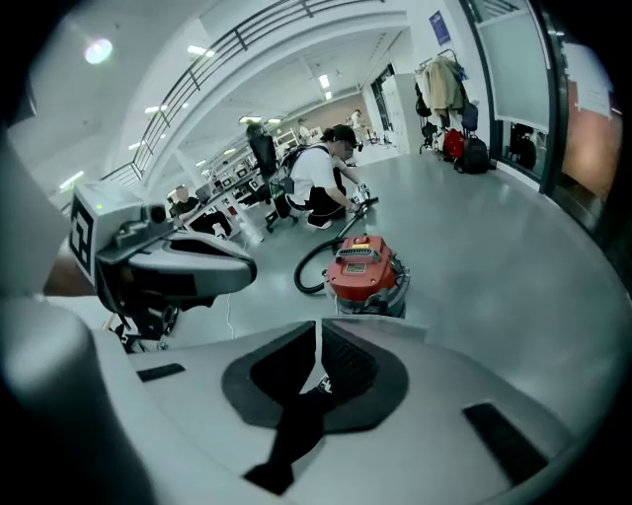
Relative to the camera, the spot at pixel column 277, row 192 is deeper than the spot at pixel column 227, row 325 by 10.7 inches.
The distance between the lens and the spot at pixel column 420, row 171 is 66.9 inches.
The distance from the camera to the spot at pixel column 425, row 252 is 34.3 inches.
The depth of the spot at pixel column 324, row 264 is 45.9 inches.
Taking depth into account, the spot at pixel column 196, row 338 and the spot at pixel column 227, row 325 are 18.0 inches apart.
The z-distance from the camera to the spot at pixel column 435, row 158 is 72.2 inches.
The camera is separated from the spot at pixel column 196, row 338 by 41.9 inches.
